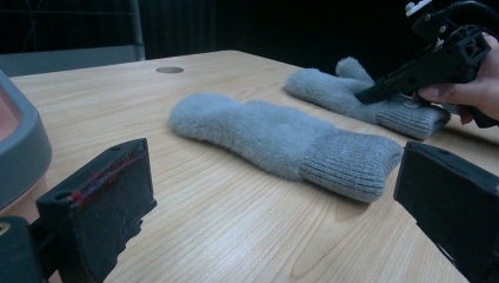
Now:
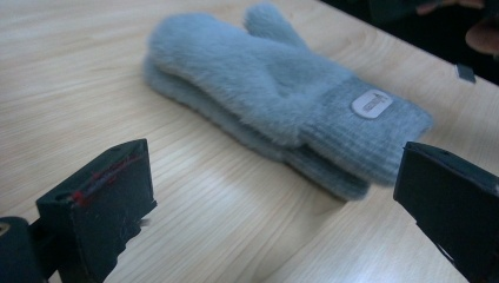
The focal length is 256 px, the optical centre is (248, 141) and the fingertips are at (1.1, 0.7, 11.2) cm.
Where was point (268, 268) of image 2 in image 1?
[303, 267]
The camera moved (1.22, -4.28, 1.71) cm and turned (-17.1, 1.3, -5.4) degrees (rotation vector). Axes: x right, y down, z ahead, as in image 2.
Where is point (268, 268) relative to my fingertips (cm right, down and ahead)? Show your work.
Match in image 1: (303, 267)
Lens distortion: small
With the camera's turn undone = (303, 267) rotated by (17.1, -1.3, 5.4) degrees = (285, 186)
Disparity in y = 186 - 268 = -82 px
Pixels from centre = 186 - 141 = 45 px
Depth = (focal length * move down - pixels from centre * move ahead) / disparity = (256 * (-4.28) - 45 * 1.71) / (-82) = (-1095.68 - 76.95) / (-82) = -1172.63 / (-82) = 14.3 cm
Right of the camera = (x - centre x) * depth / focal length = (268 - 248) * 14.3 / 256 = 1.1 cm
Down from the camera = (y - centre y) * depth / focal length = (268 - 141) * 14.3 / 256 = 7.1 cm
Offset = (right, down, depth) - fingertips = (1.1, 7.1, 14.3) - (1.1, 0.7, 11.2) = (0.0, 6.4, 3.1) cm
Is that point where the fingertips would close? no
